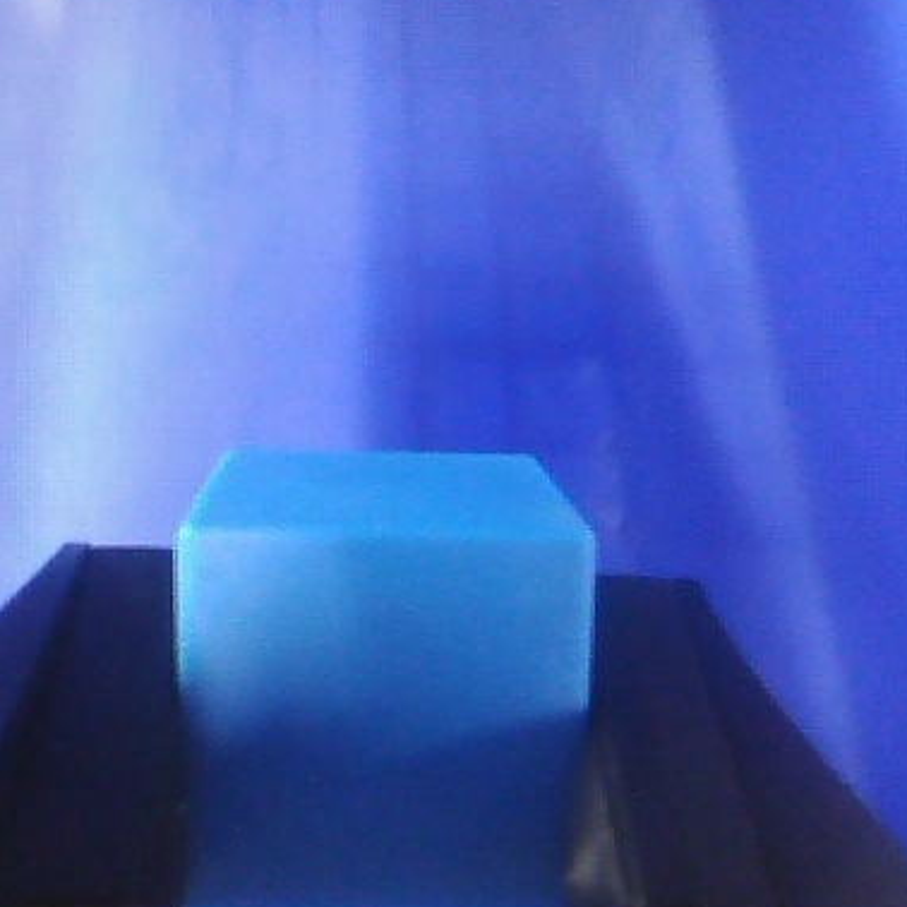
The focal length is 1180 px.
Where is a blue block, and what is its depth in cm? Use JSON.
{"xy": [385, 605], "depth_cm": 9.5}
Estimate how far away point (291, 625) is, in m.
0.10
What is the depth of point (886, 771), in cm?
30.9
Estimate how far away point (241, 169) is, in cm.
40.4
